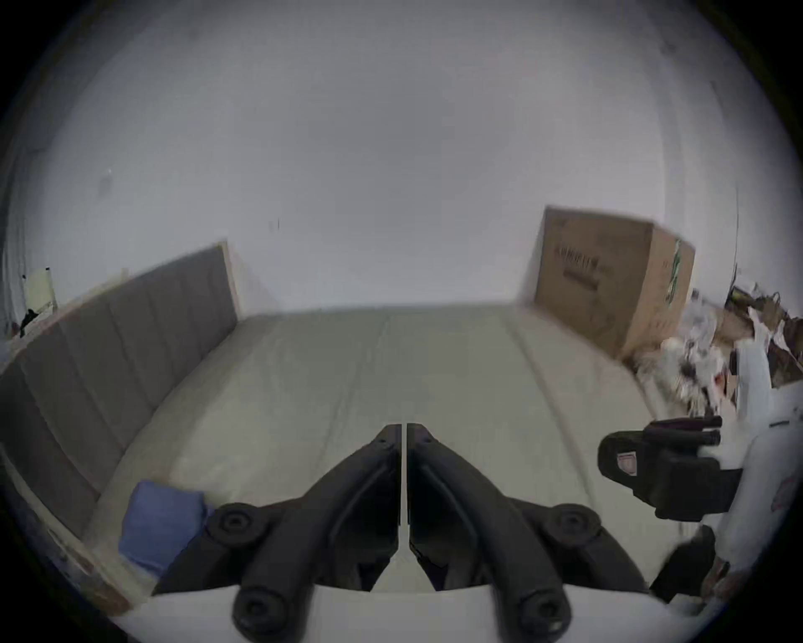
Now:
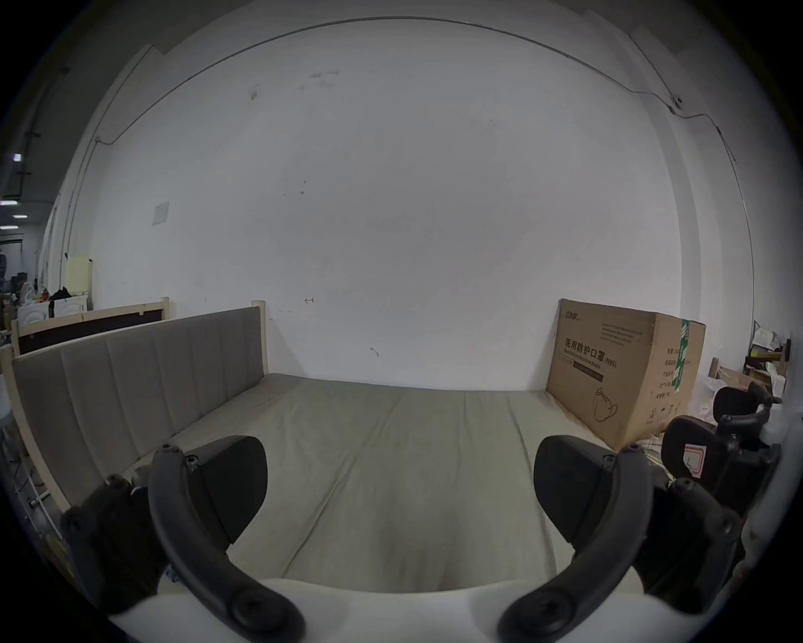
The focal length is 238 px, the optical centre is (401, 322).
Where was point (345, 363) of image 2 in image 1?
[323, 291]
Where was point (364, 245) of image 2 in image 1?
[330, 159]
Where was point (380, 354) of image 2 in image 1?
[360, 274]
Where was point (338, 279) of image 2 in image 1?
[305, 199]
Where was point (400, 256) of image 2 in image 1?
[372, 166]
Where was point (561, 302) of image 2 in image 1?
[547, 210]
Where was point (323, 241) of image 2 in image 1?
[284, 162]
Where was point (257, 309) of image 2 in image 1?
[219, 248]
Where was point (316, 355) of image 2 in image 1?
[291, 287]
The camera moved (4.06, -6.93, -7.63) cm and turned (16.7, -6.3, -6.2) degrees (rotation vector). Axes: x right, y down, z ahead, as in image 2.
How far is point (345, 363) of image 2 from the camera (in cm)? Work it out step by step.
In image 1: (323, 291)
Lens distortion: small
Corrected for the turn = (323, 291) rotated by (-16.7, 6.3, 6.2) degrees = (351, 354)
Disparity in y = 354 − 363 = -9 px, too small to triangulate
Estimated depth ≈ 112.6 cm
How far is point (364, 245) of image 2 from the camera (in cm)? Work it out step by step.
In image 1: (330, 159)
Lens distortion: too large to triangulate
Estimated depth ≈ 104.0 cm
